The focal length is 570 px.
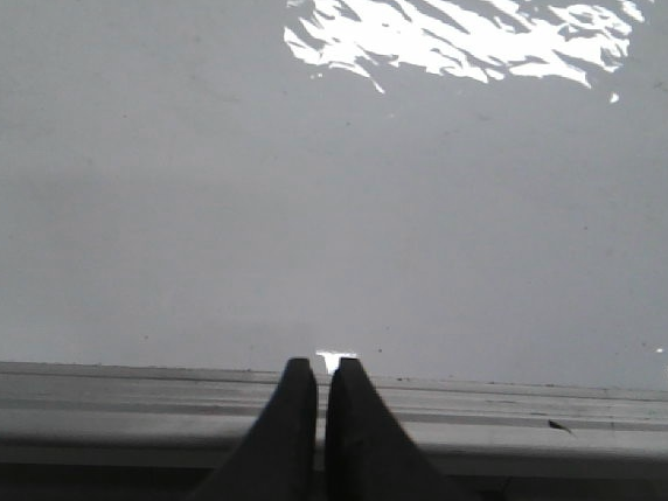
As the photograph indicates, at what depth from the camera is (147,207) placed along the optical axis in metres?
0.163

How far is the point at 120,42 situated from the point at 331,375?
0.117m

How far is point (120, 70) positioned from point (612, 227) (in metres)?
0.154

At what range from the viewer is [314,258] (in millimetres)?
167

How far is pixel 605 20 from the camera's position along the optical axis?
7.24 inches

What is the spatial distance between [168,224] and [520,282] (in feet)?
0.343

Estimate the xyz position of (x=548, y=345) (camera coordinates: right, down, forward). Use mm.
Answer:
(64, 28, 174)

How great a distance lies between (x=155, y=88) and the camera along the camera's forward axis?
0.542 feet

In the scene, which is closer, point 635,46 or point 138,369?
point 138,369

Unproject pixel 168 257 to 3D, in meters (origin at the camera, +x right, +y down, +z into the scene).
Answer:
(-0.047, 0.002, 0.162)

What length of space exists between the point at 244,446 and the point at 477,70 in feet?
0.456

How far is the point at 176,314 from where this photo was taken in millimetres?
161

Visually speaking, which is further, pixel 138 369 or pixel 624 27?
pixel 624 27

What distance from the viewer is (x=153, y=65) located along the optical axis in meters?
0.165

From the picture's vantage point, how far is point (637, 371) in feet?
0.579

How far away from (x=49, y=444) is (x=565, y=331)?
14.5 centimetres

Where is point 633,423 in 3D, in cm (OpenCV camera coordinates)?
(8.8, 5.1, 17.4)

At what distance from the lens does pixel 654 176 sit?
0.598ft

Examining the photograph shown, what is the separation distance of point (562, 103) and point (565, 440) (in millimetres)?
101

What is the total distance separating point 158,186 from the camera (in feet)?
0.536
